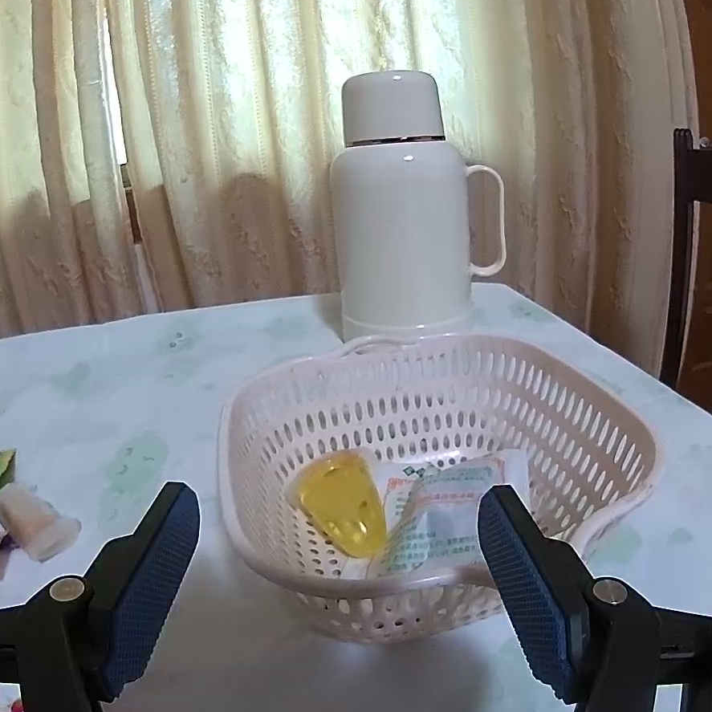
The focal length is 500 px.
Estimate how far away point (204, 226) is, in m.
0.848
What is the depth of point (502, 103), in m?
0.899
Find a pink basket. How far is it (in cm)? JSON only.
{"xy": [575, 410], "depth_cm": 21.1}
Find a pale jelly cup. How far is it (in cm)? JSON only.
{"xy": [38, 518], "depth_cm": 23.2}
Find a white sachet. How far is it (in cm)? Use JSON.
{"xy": [439, 506], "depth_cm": 20.7}
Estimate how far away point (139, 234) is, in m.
0.920
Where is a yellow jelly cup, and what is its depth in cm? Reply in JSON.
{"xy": [343, 514], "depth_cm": 21.8}
